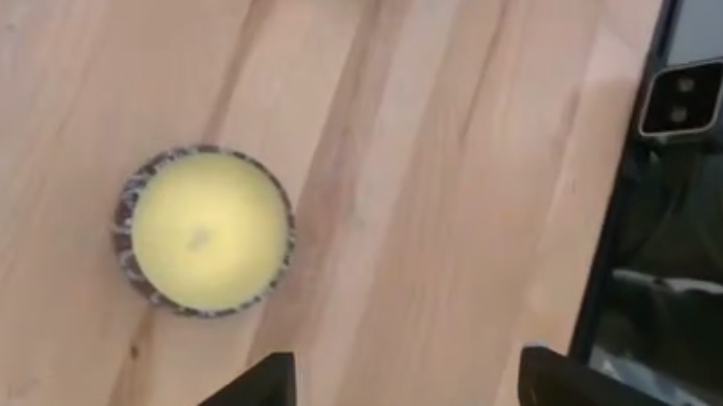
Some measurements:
**Question:** Does the ray from the fingers go within 4 centimeters of the patterned tin located at (203, 231)? Reply YES or NO.
**Answer:** NO.

**Question:** What is the depth gap between the gripper fingertips and the patterned tin located at (203, 231), along the approach direction only? Tell me briefly.
**Answer:** 10.3 centimeters more.

